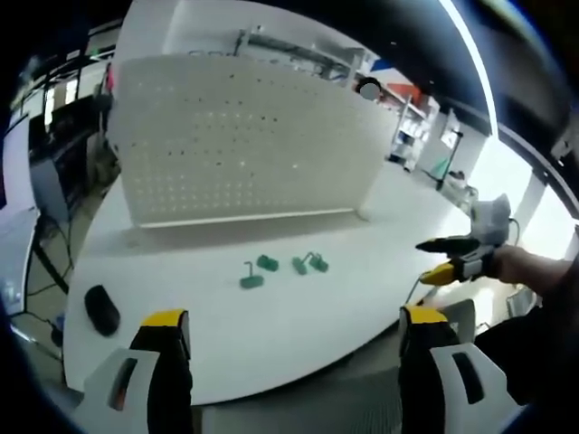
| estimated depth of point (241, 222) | 0.473 m. |
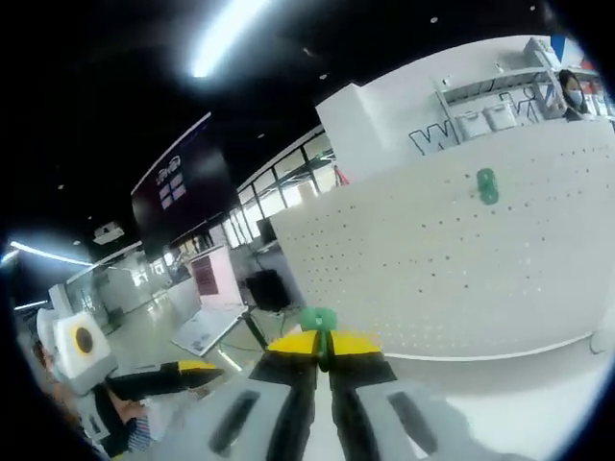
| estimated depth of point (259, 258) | 2.904 m. |
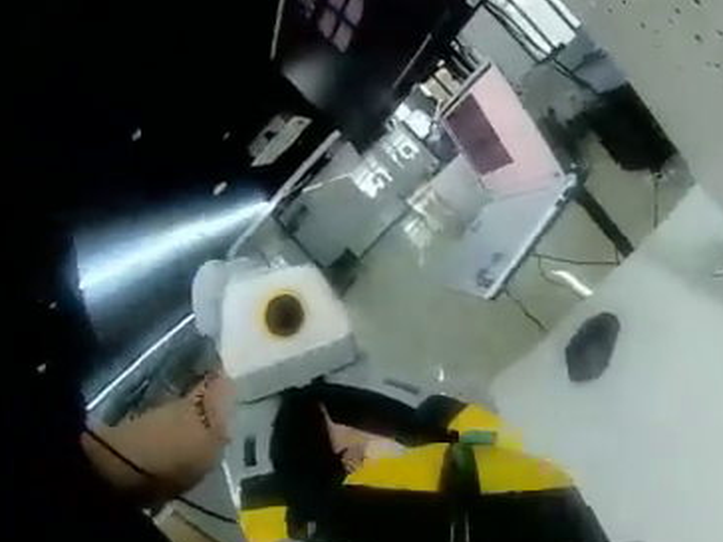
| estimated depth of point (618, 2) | 0.244 m. |
